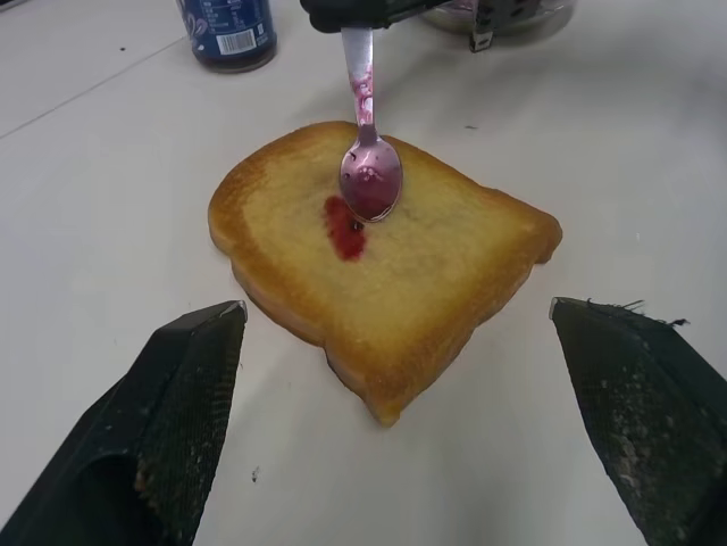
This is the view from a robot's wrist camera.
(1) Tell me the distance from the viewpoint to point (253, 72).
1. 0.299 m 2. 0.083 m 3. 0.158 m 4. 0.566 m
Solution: 1
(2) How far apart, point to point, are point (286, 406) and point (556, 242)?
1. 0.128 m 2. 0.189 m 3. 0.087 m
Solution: 1
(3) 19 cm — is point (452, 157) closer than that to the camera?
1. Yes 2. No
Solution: 2
